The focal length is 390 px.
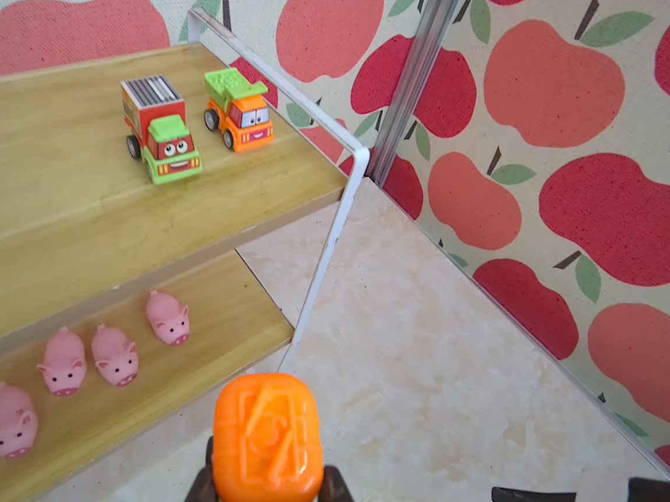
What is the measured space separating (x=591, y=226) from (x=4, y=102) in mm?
694

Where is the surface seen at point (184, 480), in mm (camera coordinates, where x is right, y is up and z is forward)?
(-168, -239, 405)

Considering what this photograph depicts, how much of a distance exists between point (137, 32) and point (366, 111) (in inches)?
17.30

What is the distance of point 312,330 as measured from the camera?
0.572 meters

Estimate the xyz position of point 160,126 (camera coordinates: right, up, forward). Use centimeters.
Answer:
(-9.3, 6.2, 19.5)

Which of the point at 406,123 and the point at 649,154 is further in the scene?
the point at 406,123

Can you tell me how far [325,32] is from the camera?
57.6 centimetres

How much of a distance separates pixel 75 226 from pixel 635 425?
0.789m

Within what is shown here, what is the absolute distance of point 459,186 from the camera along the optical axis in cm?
75.9

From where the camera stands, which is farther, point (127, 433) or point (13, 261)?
point (127, 433)

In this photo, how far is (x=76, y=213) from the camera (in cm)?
18.2

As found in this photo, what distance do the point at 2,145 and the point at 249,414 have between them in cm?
22.5

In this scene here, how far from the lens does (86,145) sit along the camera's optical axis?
214 millimetres

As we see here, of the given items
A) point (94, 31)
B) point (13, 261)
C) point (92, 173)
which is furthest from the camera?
point (94, 31)

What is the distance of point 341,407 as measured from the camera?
511 mm

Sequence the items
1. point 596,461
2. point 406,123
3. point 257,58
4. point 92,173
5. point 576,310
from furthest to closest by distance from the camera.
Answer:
point 406,123
point 576,310
point 596,461
point 257,58
point 92,173

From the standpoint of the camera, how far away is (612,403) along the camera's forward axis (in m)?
0.678

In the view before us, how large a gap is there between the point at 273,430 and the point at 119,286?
11.9cm

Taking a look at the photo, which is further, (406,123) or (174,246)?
(406,123)

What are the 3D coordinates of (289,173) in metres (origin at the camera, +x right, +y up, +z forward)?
(-0.031, 0.046, 0.245)

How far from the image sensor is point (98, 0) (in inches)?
14.26

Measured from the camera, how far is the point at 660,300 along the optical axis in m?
0.591
